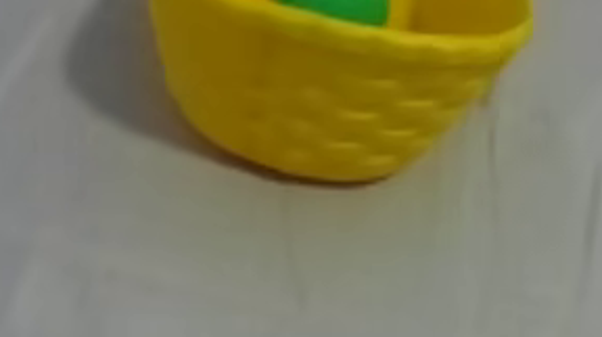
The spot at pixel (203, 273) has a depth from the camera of 397 mm.
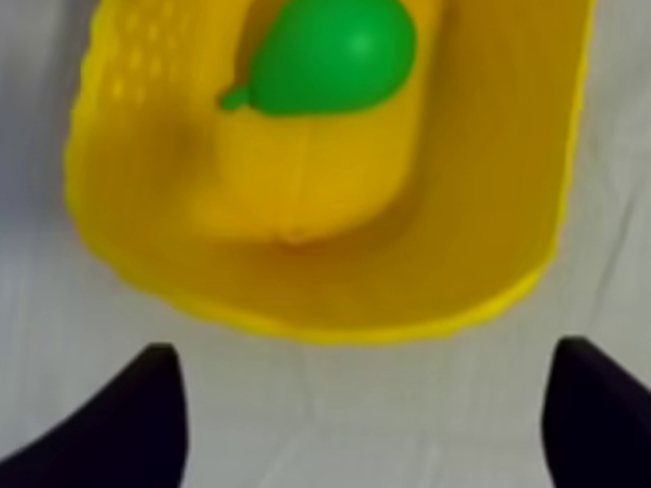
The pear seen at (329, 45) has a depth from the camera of 314 mm.
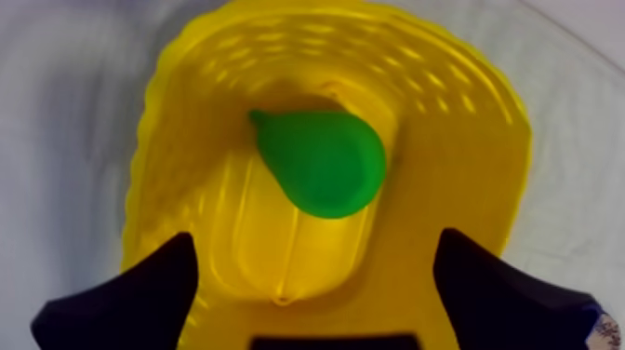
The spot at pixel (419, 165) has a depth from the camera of 248 mm.
